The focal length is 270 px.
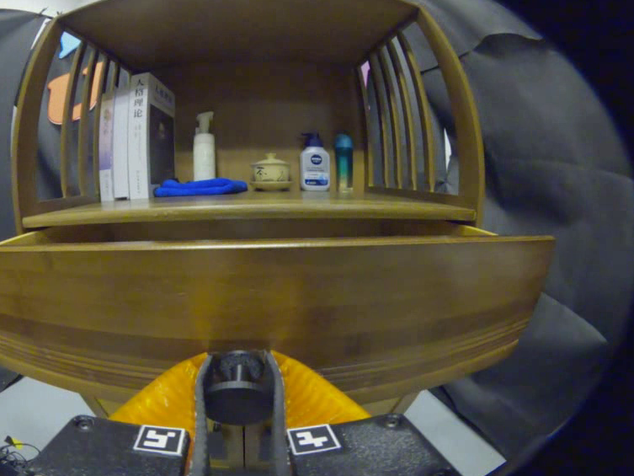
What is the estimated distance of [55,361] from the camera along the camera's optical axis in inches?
3.94

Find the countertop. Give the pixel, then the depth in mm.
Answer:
(245, 210), 224 mm

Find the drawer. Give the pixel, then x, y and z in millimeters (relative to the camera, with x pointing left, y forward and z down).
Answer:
(247,299), at (33, 128, 35)

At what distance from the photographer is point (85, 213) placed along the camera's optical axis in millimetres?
195

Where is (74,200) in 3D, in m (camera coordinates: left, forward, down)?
(0.352, 0.280, -0.073)

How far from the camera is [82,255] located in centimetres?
10.0

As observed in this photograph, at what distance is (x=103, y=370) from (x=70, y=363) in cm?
2.9

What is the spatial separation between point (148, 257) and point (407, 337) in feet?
0.54

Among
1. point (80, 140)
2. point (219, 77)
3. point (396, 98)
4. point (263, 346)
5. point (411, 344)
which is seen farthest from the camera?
point (219, 77)

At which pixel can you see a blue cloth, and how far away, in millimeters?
[199,188], 406 millimeters

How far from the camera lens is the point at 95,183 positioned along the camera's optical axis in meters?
0.34

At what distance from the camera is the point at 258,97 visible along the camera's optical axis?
511 mm

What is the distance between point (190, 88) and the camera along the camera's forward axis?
0.47 metres

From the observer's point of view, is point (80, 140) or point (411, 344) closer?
point (411, 344)

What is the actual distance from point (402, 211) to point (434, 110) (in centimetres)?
93.2

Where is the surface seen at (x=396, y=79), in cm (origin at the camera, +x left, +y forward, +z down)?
(-16.7, 38.3, -31.4)

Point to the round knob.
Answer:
(239, 391)

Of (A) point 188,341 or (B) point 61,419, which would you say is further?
(B) point 61,419

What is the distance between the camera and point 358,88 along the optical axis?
1.764ft

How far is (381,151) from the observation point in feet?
1.64

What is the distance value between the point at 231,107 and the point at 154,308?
54.5 cm
